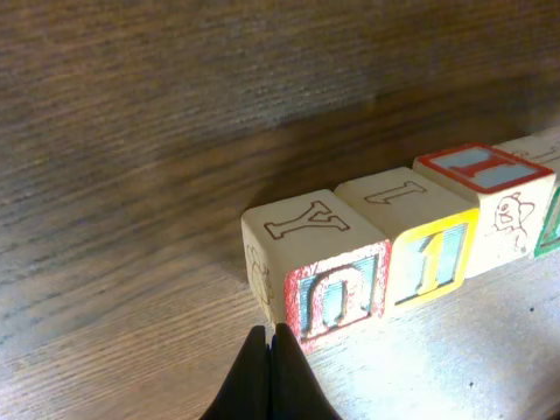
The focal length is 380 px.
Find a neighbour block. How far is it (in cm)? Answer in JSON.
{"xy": [315, 249], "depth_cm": 9.1}
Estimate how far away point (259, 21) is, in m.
0.088
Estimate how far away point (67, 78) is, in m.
0.078
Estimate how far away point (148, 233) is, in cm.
10.2
